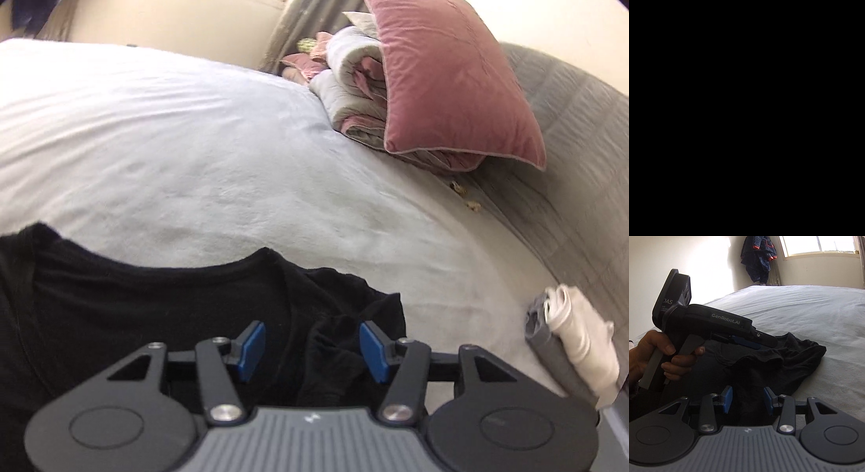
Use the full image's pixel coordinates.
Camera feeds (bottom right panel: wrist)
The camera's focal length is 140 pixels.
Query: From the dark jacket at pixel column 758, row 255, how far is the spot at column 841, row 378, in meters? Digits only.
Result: 2.448
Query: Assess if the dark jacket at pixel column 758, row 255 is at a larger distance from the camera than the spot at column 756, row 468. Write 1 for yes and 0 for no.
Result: 1
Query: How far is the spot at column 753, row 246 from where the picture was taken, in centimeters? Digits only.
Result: 176.5
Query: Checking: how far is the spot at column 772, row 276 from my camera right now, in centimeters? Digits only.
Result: 227.5
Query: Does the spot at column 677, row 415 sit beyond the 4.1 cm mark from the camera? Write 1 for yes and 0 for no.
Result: 1
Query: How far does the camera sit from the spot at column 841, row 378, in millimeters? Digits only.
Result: 165
